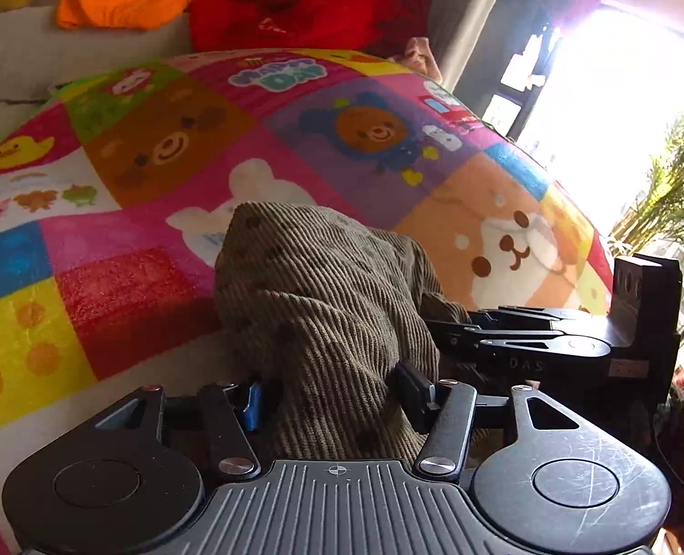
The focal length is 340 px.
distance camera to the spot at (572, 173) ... 193.2 centimetres
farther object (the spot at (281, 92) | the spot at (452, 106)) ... The spot at (452, 106)
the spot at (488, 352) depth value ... 17.7 centimetres
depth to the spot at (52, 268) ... 18.2 centimetres
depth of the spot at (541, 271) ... 32.8 centimetres
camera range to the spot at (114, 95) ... 39.7 centimetres
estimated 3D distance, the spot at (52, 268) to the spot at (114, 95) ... 38.7 centimetres
